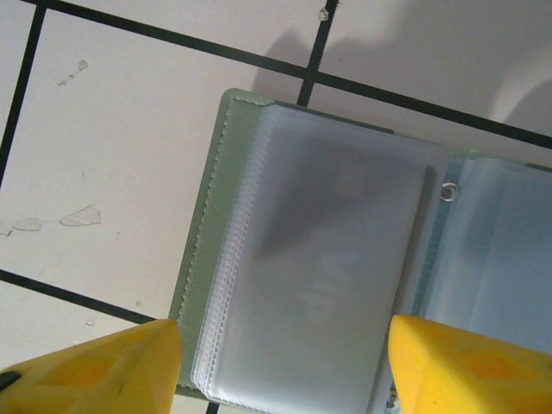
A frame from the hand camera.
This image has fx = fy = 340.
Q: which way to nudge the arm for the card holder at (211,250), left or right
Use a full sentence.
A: The side of the gripper that the card holder at (211,250) is on is the left.
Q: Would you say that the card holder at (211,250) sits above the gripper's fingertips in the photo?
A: Yes.
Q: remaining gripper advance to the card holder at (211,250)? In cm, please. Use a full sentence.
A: In the gripper's forward direction, the gap from the tips to the card holder at (211,250) measures 2.6 cm.
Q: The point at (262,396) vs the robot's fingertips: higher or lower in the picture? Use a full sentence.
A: The point at (262,396) is lower in the picture.
